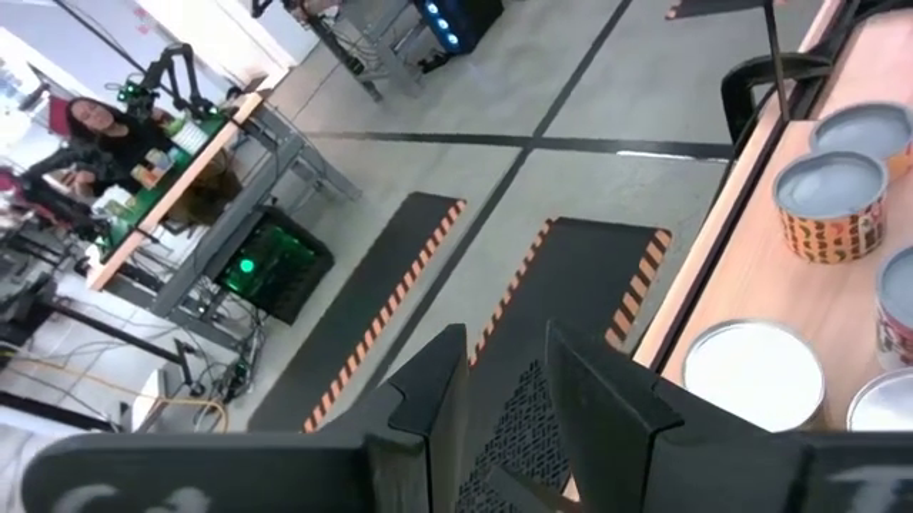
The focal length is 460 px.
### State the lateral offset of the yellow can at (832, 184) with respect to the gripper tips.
About 25.5 cm right.

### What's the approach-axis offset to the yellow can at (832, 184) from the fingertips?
That'd be 23.1 cm.

